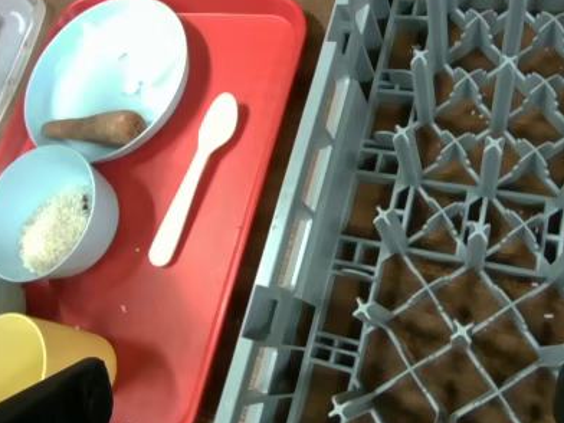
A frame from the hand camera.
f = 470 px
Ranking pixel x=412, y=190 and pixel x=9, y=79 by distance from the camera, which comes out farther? pixel x=9, y=79
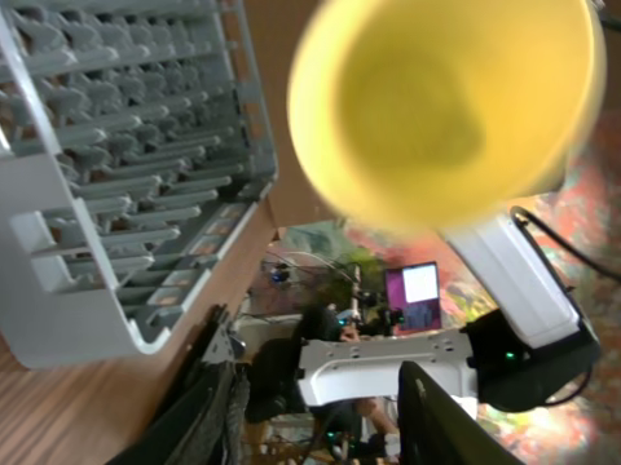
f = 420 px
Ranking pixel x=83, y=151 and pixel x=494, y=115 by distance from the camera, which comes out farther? pixel x=83, y=151
